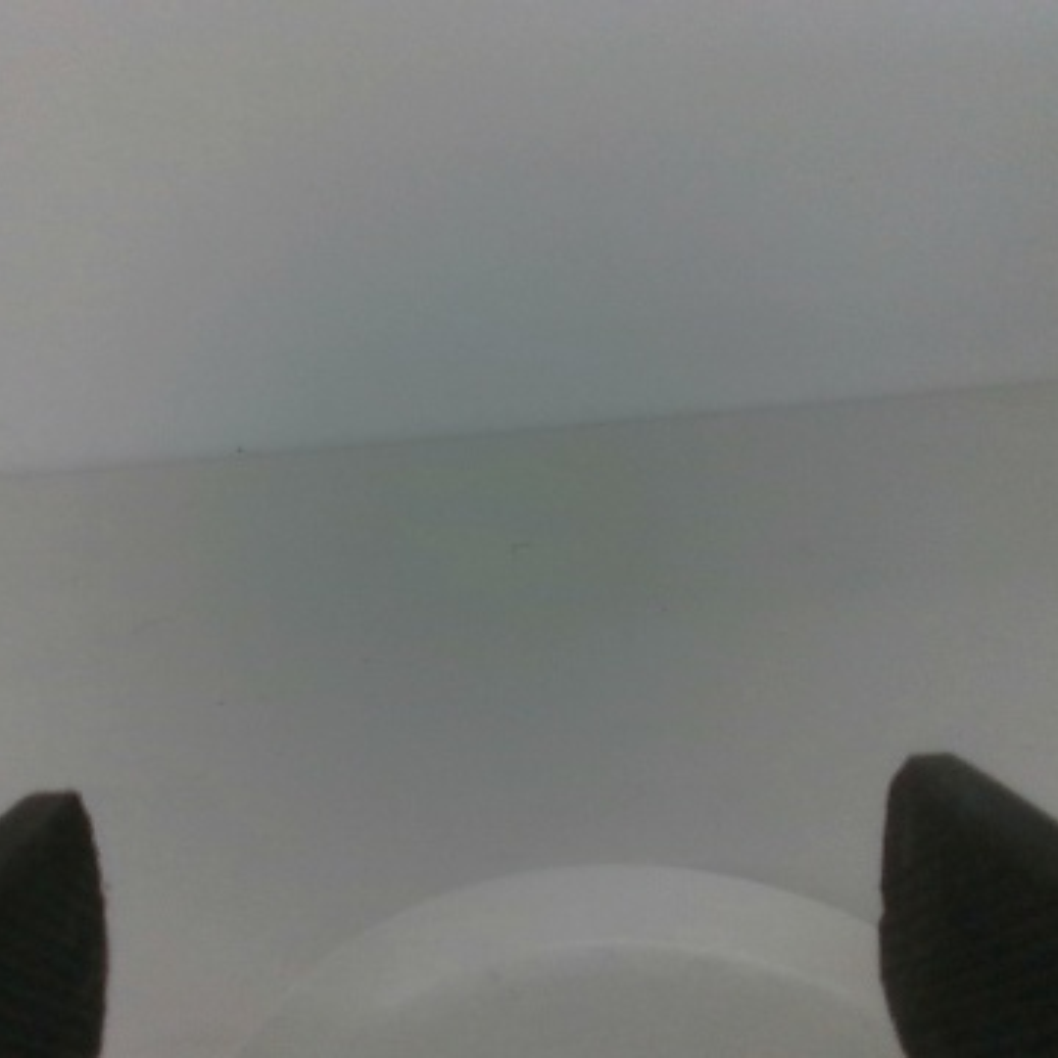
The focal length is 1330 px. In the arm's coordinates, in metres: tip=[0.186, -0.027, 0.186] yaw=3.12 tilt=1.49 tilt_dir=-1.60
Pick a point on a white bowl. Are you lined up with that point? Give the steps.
White bowl: pixel (577, 971)
Where the gripper would land, going straight down: below the picture
Offset right in the picture ≈ 0.026 m
Offset up in the picture ≈ 0.167 m
Picture right, in the arm's axes = (cos(yaw), sin(yaw)) = (cos(3.12), sin(3.12)) = (-1.000, 0.022)
Picture up, in the arm's axes = (-sin(yaw), cos(yaw)) = (-0.022, -1.000)
Move = offset right * picture right + offset up * picture up = 0.026 * (-1.000, 0.022) + 0.167 * (-0.022, -1.000) = (-0.030, -0.166) m
New position = tip + move = (0.186, -0.027) + (-0.030, -0.166) = (0.156, -0.193) m
Distance to move = sqrt((-0.030)^2 + (-0.166)^2) = 0.169 m
Lined up (within 0.02 m)? 0.169 >= 0.02, so no
